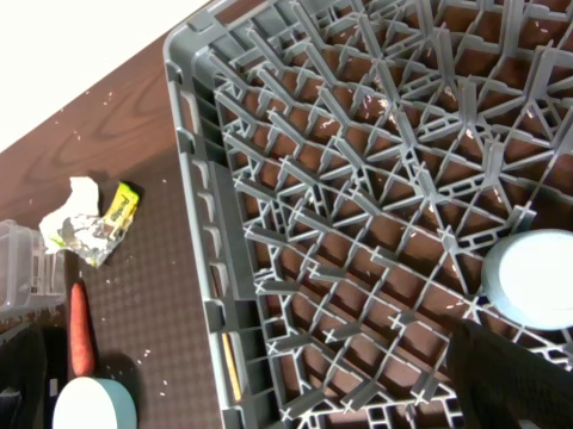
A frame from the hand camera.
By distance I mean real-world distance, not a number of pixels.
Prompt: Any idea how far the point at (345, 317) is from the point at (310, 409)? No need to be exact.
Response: 96 millimetres

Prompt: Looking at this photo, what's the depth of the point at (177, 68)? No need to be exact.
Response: 453 millimetres

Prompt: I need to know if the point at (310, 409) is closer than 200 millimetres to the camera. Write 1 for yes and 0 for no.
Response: 0

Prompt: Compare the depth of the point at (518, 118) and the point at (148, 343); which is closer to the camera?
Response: The point at (518, 118)

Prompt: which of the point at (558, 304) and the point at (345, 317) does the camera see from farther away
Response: The point at (345, 317)

